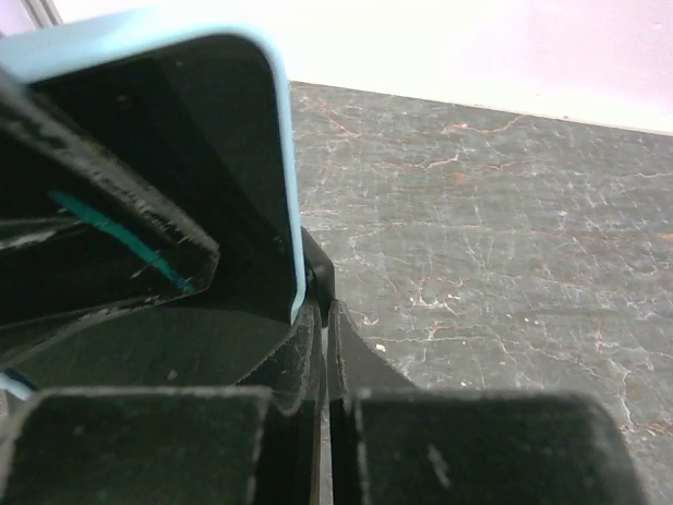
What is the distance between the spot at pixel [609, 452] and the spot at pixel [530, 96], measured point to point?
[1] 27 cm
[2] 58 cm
2
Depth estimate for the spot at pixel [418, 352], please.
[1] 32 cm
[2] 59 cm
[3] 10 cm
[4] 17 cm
1
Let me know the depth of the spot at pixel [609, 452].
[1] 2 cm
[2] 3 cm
2
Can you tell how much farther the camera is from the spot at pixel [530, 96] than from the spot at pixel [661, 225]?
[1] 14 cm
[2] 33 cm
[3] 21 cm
1
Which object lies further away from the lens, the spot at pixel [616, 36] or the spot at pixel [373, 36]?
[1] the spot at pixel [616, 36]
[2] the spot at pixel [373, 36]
2
